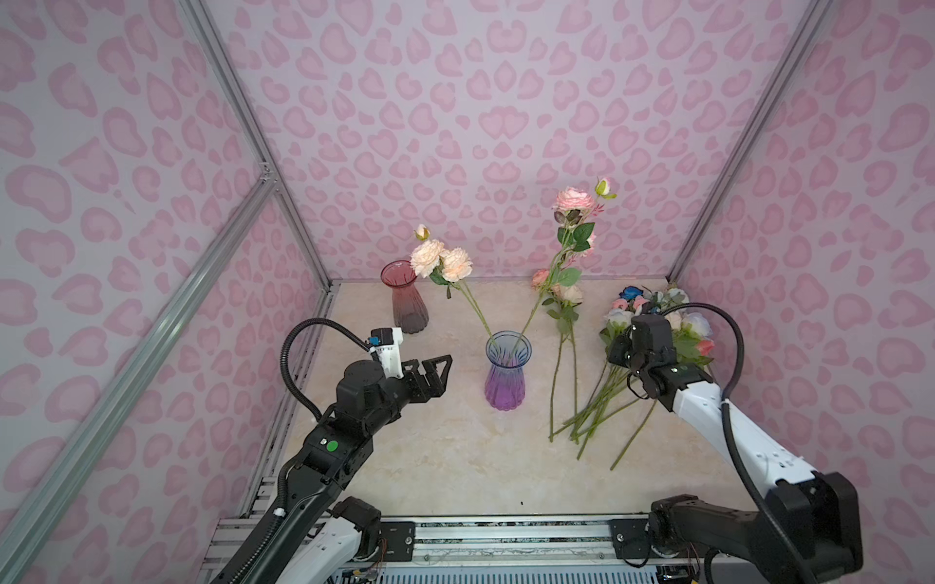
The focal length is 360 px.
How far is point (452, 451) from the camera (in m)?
0.876
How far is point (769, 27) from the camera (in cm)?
74.5
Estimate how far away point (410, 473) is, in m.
0.843
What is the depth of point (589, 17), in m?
0.741
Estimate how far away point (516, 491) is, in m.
0.815
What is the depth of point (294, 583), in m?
0.517
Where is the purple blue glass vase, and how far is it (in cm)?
(510, 351), 82.7 cm
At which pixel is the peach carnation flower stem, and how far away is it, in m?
(447, 267), 0.708 m
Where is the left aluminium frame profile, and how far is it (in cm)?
(271, 185), 90.7 cm
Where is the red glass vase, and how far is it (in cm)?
(410, 311), 103.5 cm
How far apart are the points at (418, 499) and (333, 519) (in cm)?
21.7
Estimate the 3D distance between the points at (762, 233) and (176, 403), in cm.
132.7
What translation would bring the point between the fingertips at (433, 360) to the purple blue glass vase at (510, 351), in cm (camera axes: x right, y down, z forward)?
16.1, -0.7, 9.8
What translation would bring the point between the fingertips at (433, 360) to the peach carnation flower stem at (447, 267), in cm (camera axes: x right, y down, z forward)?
3.0, -18.3, -2.1
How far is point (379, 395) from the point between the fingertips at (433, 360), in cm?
19.2
